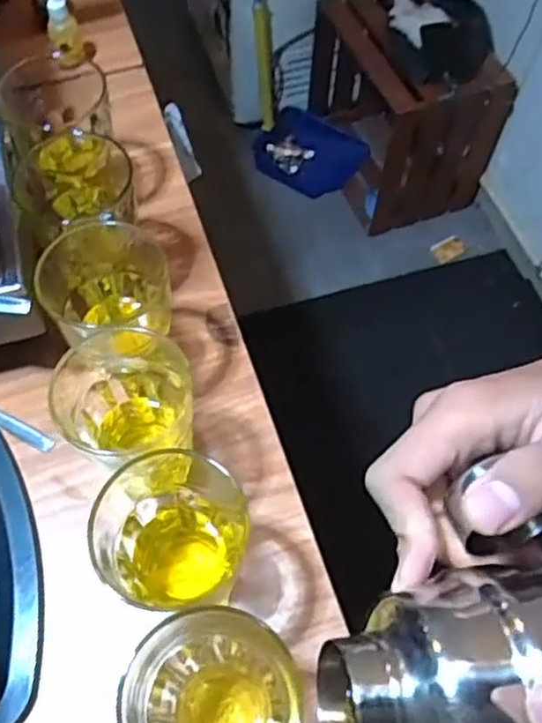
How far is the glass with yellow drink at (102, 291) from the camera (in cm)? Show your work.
Endpoints: (33, 283), (170, 284)
Physical size: about 11.0 cm
Apparent size = sqrt((170 - 33)^2 + (284 - 283)^2) = 137 px
Focal length: about 690 px
Distance = focal length * physical size / apparent size = 690 * 11.0 / 137 = 55.4 cm
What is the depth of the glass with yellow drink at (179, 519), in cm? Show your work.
Endpoints: (87, 530), (250, 530)
Physical size: about 10.8 cm
Apparent size = 250 - 87 = 163 px
Distance = focal length * physical size / apparent size = 690 * 10.8 / 163 = 45.7 cm
